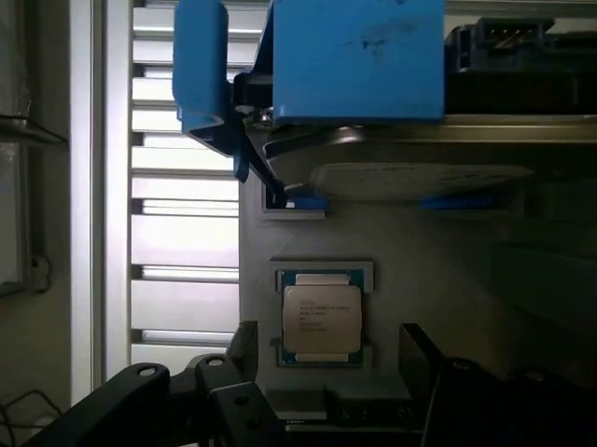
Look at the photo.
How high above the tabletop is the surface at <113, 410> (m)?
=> 0.138 metres
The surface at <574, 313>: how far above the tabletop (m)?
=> 0.066 metres
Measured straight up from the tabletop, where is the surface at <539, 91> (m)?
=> 0.149 metres
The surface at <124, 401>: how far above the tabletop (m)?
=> 0.135 metres
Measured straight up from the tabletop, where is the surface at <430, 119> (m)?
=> 0.157 metres
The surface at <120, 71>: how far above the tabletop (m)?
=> 0.000 metres
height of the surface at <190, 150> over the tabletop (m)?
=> 0.000 metres
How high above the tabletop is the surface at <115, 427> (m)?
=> 0.138 metres
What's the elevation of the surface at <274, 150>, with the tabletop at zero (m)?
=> 0.135 metres
